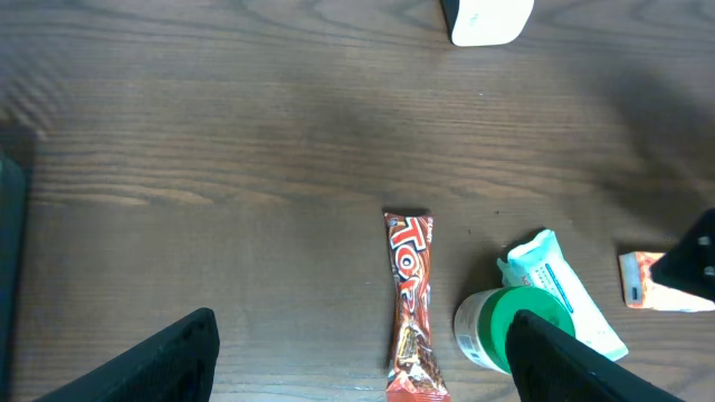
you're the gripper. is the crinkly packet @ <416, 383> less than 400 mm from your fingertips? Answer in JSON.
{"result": true}
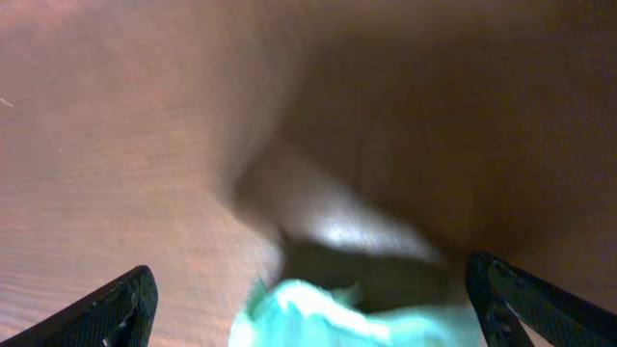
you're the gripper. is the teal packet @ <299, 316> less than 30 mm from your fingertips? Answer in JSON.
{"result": true}
